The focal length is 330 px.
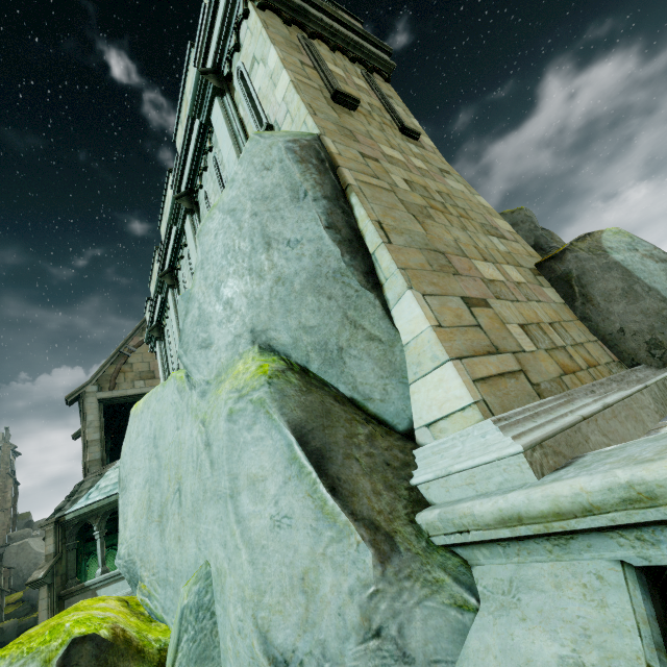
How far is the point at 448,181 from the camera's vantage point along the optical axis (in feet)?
19.1

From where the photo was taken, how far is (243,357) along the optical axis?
316cm

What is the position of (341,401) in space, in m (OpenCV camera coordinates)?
(0.06, 0.56, 2.74)

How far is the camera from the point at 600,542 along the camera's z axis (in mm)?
1374

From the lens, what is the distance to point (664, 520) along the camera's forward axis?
118 centimetres

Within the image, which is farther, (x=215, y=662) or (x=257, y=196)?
(x=257, y=196)

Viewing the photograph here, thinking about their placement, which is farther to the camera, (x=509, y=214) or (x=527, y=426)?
(x=509, y=214)

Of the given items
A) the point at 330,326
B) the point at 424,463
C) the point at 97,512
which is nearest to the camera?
the point at 424,463

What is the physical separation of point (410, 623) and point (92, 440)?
61.5 ft

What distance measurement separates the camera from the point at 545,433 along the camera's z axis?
6.15ft

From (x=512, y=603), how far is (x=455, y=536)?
362mm

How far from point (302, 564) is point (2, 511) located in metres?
69.9

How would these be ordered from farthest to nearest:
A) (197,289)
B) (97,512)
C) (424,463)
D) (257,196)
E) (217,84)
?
(97,512) → (217,84) → (197,289) → (257,196) → (424,463)

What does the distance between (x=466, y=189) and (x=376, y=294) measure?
436cm

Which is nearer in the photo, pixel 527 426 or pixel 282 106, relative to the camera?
pixel 527 426

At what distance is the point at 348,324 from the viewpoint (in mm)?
3000

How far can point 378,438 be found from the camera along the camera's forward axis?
254 cm

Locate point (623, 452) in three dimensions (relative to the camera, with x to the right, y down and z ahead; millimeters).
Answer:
(1351, 556, 1553)

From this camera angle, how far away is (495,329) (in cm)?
314

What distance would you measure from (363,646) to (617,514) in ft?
4.42

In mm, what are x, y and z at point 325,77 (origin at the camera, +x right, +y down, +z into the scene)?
(-140, -4570, 5957)

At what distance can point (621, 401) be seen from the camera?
2.75 metres

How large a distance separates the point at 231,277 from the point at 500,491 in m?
3.07
